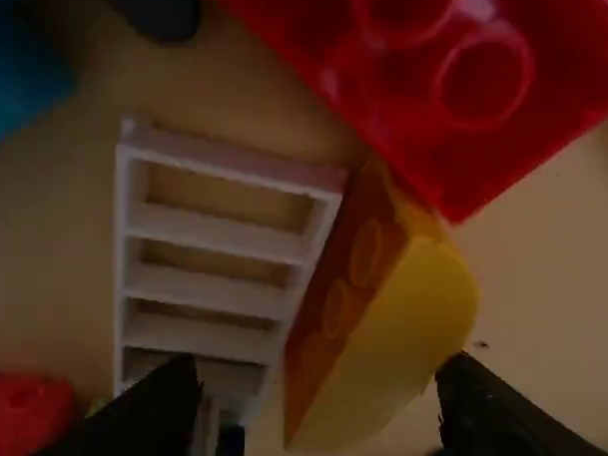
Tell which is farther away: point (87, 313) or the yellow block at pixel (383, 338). point (87, 313)
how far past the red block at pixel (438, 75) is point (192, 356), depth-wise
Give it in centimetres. 4.0 cm
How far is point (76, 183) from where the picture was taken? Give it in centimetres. 8.1 cm
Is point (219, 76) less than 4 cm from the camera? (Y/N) N
